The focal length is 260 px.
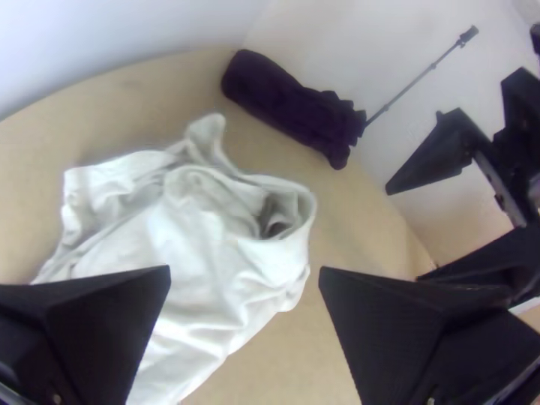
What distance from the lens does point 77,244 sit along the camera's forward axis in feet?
0.58

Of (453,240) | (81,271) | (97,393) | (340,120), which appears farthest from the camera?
(453,240)

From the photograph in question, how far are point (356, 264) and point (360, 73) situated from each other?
89.4cm

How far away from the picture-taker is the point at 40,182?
177 millimetres

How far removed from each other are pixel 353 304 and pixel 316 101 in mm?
429

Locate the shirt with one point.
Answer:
[194,255]

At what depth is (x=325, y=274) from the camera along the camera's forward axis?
104 millimetres

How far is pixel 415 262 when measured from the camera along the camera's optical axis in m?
0.51

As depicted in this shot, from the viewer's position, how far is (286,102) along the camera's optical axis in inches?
16.21

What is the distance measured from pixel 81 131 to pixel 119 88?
0.10 metres

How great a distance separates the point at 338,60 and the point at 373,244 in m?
0.86

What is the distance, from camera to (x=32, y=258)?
0.15 meters

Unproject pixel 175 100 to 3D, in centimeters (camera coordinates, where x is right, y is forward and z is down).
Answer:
(-13.2, 33.1, -14.6)

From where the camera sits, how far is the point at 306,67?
1.03 meters

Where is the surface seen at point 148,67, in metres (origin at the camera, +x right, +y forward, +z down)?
(-0.186, 0.336, -0.217)

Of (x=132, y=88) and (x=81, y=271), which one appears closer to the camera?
(x=81, y=271)

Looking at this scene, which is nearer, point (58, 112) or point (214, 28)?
point (58, 112)

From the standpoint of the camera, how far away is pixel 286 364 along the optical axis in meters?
0.24
